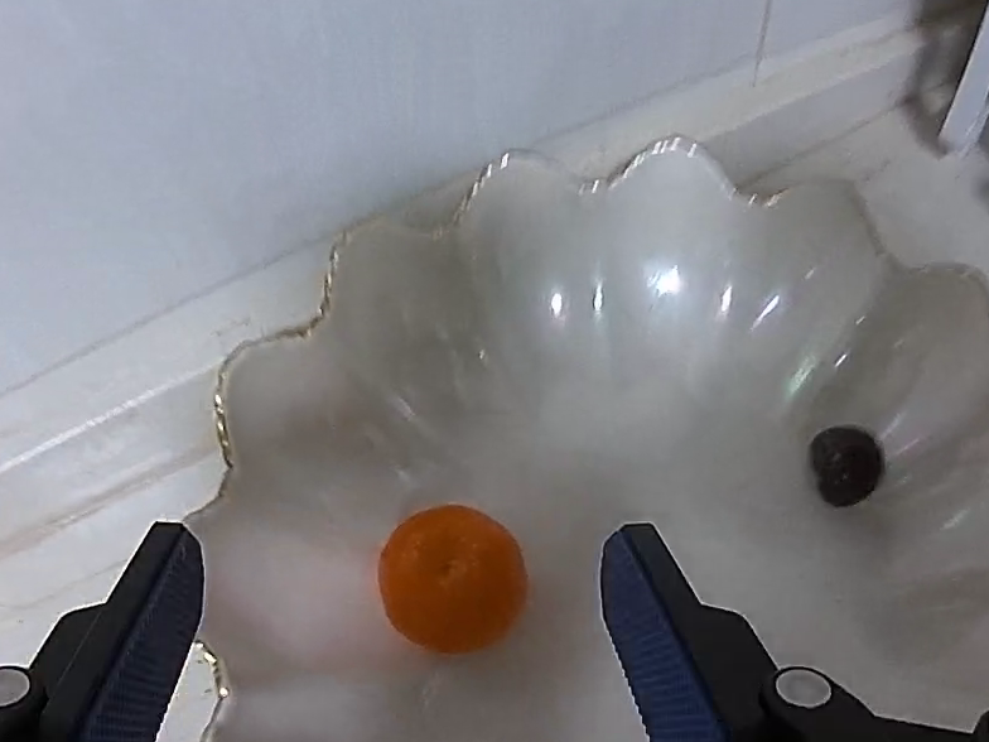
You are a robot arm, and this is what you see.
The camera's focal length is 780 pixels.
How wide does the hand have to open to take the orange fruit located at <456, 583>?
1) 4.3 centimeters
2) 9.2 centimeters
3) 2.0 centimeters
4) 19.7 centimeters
1)
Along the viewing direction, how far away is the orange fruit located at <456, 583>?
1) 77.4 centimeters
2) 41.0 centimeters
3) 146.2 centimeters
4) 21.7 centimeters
4)
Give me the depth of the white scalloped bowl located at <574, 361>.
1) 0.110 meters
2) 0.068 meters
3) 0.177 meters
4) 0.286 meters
4)
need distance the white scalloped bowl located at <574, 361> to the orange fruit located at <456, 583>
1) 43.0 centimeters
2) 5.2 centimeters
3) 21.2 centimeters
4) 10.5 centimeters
4)
